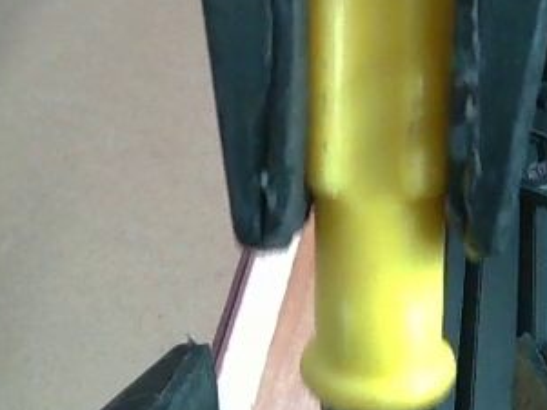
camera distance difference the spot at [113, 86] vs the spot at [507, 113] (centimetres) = 24.4
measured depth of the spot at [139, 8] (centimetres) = 33.2
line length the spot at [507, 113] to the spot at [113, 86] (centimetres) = 26.3
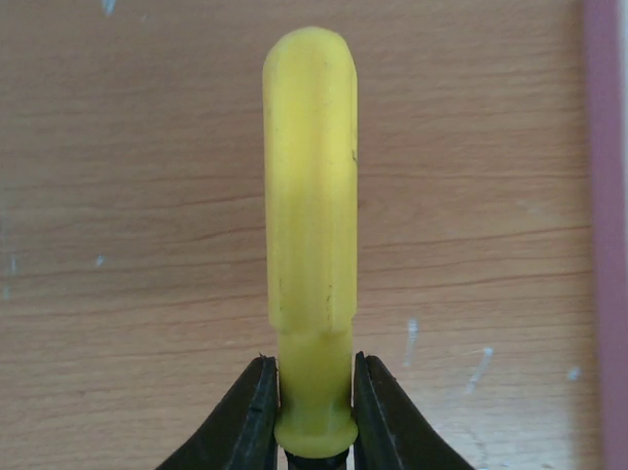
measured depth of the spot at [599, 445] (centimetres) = 16.0
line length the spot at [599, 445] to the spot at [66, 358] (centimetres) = 21.8
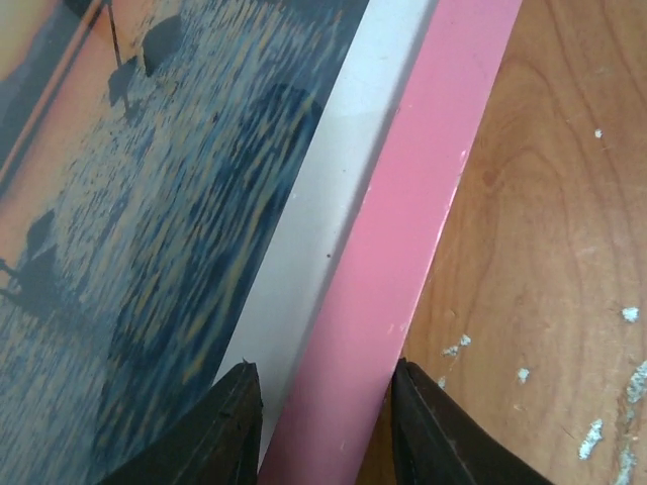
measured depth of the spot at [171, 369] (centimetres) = 10.4
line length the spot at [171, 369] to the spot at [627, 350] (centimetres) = 11.4
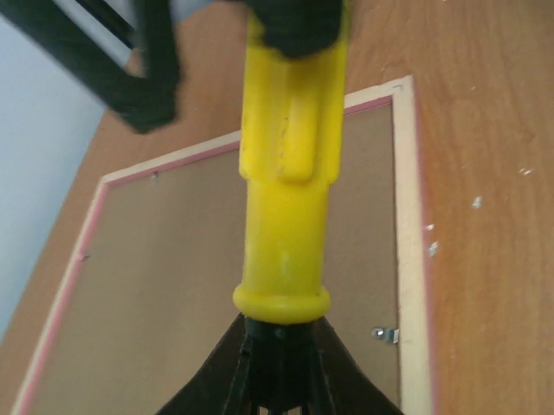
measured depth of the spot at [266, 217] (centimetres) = 6.2
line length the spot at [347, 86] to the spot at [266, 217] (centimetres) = 30.7
